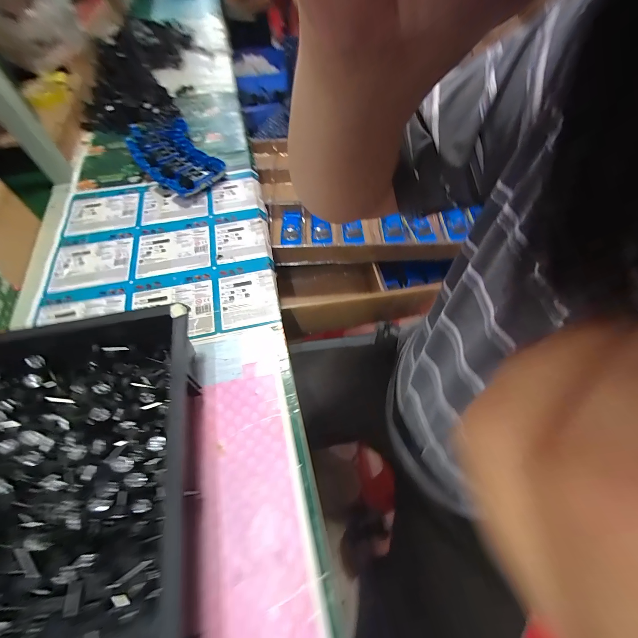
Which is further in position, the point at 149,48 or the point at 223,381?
the point at 149,48

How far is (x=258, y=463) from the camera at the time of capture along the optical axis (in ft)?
1.21

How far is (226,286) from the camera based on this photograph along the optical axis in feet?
1.67

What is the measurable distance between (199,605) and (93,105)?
126.3 cm

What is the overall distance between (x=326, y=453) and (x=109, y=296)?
821 millimetres

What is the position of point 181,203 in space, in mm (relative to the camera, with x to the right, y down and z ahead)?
(-302, -254, 628)

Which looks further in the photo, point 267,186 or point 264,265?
point 267,186

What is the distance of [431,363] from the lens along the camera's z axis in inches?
13.68

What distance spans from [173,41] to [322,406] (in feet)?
5.38

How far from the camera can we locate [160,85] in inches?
37.37

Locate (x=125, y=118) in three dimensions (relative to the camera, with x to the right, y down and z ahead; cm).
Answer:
(-61.8, -63.9, 90.9)

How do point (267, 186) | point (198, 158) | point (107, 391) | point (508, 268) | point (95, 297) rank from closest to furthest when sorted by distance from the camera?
1. point (508, 268)
2. point (107, 391)
3. point (95, 297)
4. point (198, 158)
5. point (267, 186)

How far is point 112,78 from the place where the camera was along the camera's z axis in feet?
2.98

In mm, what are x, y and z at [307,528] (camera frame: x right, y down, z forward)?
(-13, 246, 335)

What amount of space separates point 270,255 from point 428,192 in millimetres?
351

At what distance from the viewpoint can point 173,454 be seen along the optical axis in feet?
1.18

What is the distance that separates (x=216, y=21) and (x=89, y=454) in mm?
2014

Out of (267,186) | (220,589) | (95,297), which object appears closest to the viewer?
(220,589)

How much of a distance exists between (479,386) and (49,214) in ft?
2.94

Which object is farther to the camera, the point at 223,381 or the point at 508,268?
the point at 223,381

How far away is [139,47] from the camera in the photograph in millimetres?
1127

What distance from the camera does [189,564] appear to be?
1.028 feet

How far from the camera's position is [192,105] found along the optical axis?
890 mm
